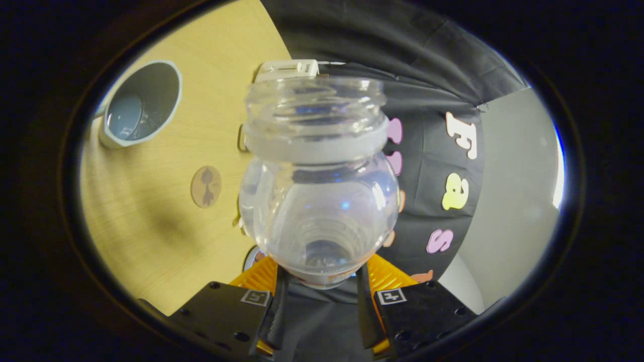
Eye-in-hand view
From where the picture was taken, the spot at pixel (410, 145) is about 74.7 cm away.
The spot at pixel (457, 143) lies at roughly 71.9 cm from the camera.
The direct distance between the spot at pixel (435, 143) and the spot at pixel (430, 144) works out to 3.9 cm.
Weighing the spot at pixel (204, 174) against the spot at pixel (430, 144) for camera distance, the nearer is the spot at pixel (204, 174).
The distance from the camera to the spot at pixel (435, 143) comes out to 73.2 cm.
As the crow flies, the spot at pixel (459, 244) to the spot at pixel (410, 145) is 80.6 cm.
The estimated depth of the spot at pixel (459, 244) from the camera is 75.0 cm.
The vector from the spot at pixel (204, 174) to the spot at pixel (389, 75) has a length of 107.8 cm.
